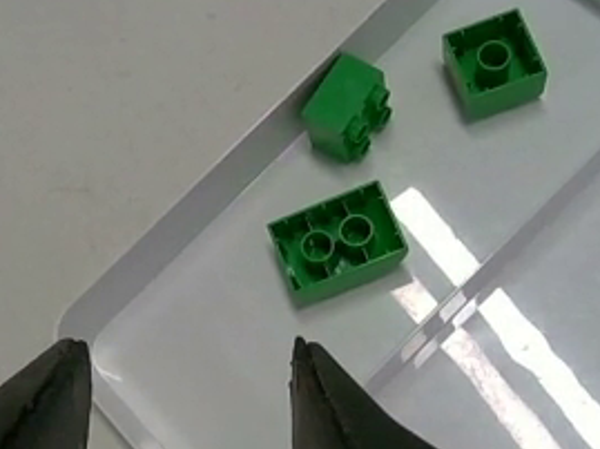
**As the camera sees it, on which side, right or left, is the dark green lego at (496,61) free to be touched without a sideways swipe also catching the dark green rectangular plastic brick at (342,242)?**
Right.

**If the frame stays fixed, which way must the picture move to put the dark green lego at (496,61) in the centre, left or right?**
Left.

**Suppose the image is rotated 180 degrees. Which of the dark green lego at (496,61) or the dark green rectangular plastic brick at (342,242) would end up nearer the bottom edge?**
The dark green lego.

